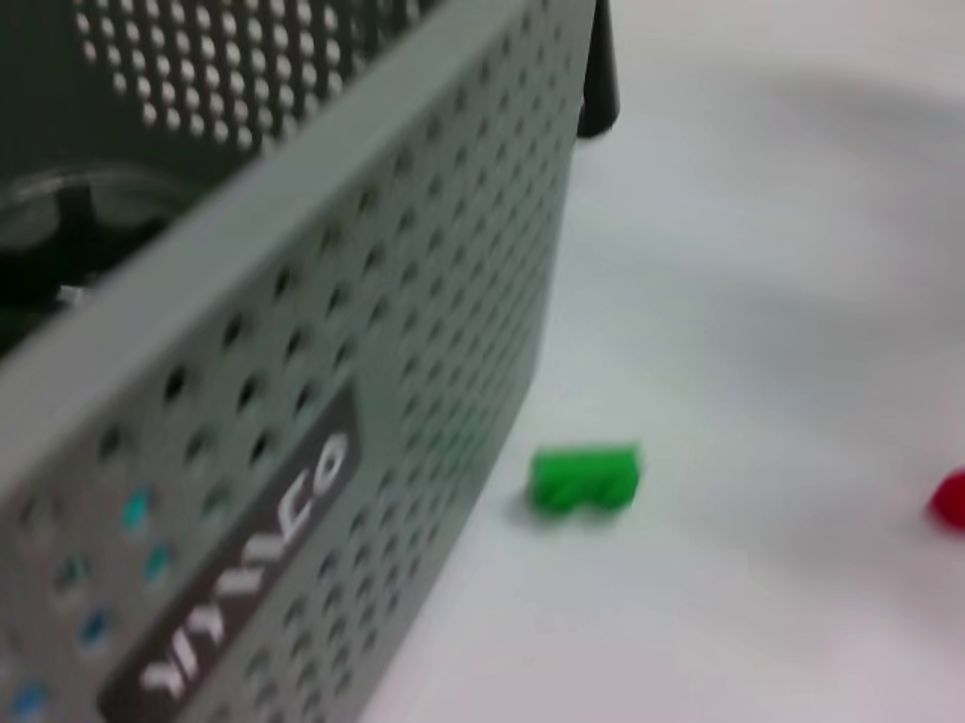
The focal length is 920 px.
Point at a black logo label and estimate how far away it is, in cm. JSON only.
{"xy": [169, 666], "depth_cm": 12.2}
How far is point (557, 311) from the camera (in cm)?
33.4
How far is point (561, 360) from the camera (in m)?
0.32
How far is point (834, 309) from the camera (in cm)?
33.8
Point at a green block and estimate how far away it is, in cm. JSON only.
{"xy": [597, 478], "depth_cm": 26.3}
